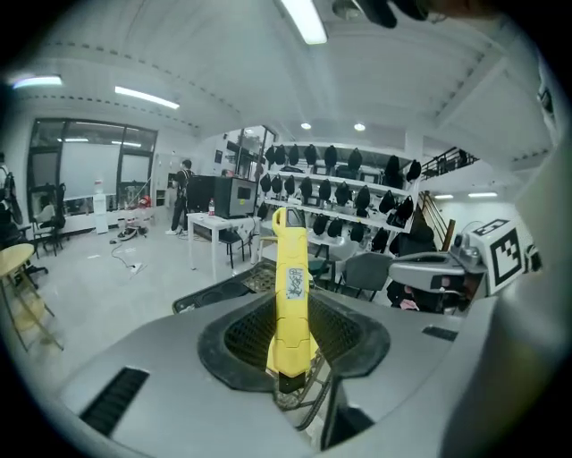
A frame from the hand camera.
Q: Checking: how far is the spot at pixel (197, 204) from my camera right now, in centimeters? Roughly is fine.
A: The depth is 154 cm.
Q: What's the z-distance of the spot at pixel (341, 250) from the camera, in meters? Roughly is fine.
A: Maybe 1.51 m.
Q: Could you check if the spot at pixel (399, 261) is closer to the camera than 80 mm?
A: no
